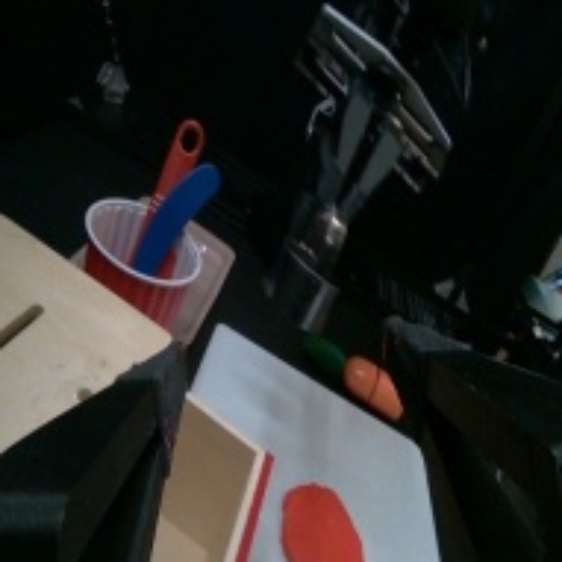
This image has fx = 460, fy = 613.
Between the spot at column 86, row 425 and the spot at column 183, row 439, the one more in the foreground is the spot at column 86, row 425.
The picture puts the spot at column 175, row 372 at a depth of 134 millimetres.
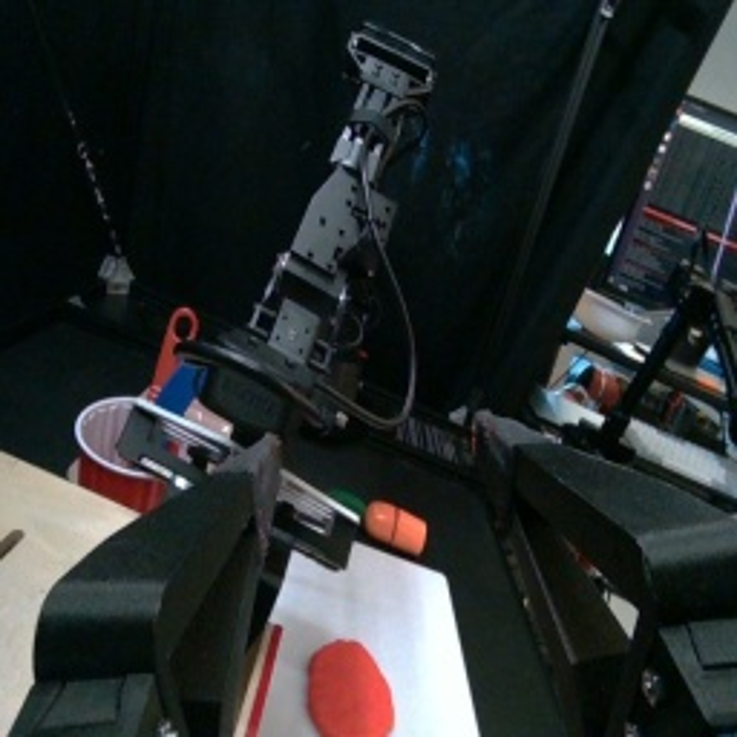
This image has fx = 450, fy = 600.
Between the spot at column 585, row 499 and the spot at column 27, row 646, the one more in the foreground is the spot at column 585, row 499.
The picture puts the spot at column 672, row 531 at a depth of 75 millimetres.
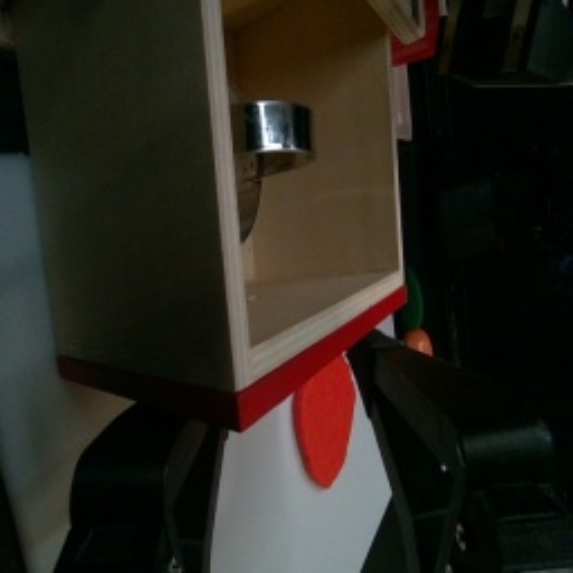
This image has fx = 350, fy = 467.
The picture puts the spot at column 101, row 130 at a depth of 79 millimetres.
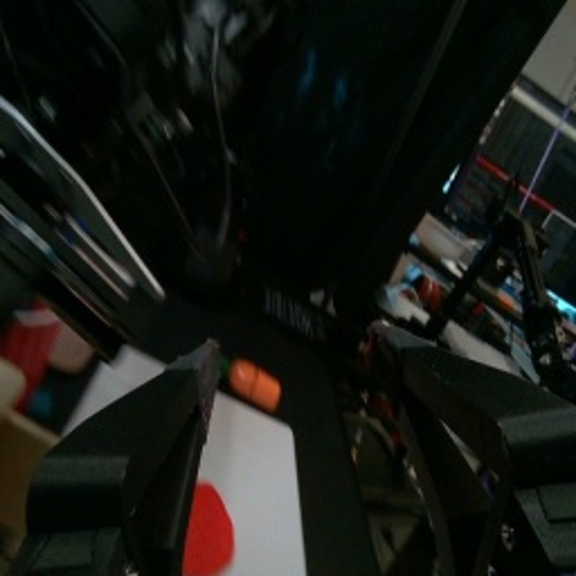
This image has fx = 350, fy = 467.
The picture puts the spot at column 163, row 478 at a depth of 109 millimetres.
